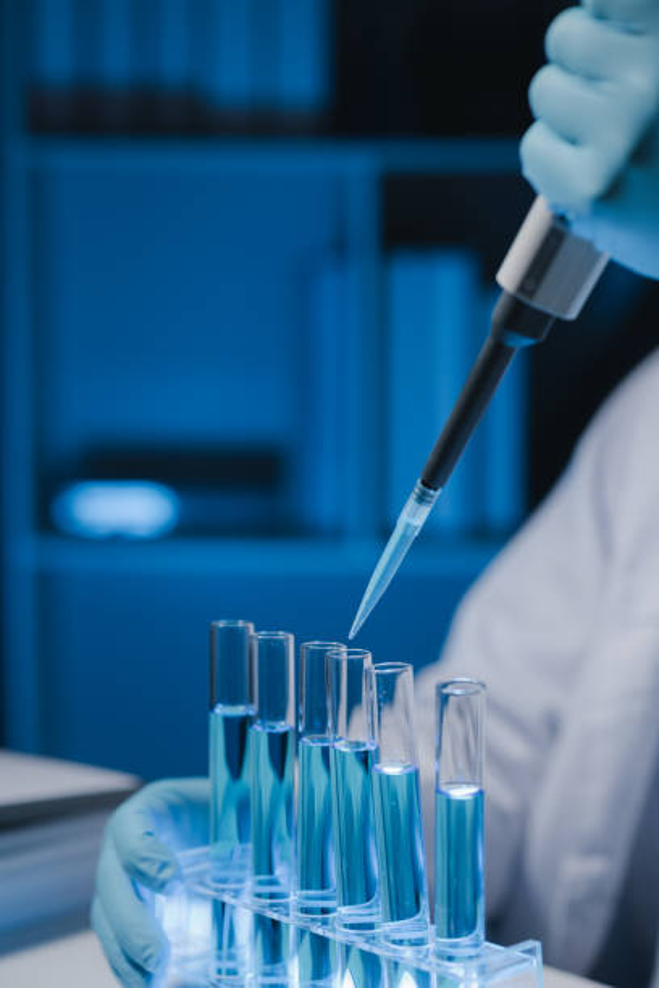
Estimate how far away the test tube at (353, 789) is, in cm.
71.0
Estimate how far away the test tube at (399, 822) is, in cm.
70.1
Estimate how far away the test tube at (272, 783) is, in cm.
73.5
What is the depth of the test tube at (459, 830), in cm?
69.2
